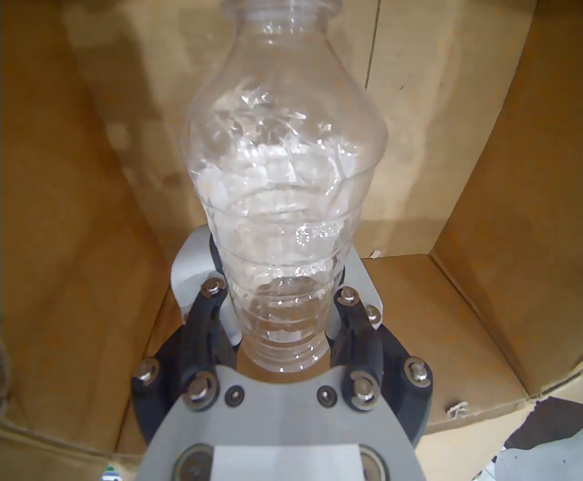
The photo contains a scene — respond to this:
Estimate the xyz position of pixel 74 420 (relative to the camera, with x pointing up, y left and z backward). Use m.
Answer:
(-0.091, 0.107, -0.098)

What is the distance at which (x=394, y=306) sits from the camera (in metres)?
0.20

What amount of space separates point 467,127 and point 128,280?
0.932 ft

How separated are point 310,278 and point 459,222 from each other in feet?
0.65

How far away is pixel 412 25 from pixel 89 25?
0.622 ft

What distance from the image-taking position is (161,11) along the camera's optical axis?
107 millimetres

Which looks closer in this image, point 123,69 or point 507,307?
point 123,69

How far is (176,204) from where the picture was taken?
18.0cm

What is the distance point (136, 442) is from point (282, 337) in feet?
0.39

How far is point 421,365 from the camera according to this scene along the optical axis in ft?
0.23

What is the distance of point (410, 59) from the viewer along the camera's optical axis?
132 millimetres

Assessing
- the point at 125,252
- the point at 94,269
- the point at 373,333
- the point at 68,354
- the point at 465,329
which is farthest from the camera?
the point at 465,329

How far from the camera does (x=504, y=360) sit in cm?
15.4

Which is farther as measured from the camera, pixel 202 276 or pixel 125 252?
pixel 125 252

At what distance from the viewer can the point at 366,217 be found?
209 millimetres

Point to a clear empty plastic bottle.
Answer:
(282, 181)

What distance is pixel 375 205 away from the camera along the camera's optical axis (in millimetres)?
202

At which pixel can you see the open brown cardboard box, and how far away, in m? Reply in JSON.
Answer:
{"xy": [482, 255], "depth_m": 0.178}

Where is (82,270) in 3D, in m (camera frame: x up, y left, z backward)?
(-0.016, 0.113, -0.116)
